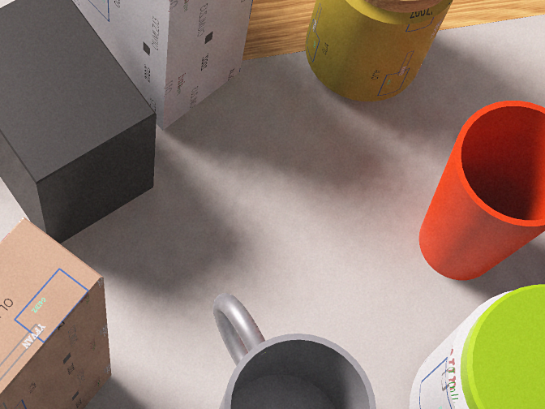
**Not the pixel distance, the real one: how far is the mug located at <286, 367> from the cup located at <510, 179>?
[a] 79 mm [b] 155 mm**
[b] 155 mm

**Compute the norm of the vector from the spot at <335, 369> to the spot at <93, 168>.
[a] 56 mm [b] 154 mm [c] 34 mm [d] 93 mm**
[b] 154 mm

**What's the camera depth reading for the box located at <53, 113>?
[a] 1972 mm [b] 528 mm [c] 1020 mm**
[b] 528 mm

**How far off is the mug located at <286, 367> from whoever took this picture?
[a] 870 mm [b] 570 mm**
[b] 570 mm

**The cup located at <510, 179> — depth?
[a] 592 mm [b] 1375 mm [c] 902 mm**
[a] 592 mm

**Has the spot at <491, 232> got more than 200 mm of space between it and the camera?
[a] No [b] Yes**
[b] Yes

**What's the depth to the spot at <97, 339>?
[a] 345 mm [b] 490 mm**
[b] 490 mm

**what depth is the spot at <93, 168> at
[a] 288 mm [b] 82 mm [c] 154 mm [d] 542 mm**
[d] 542 mm

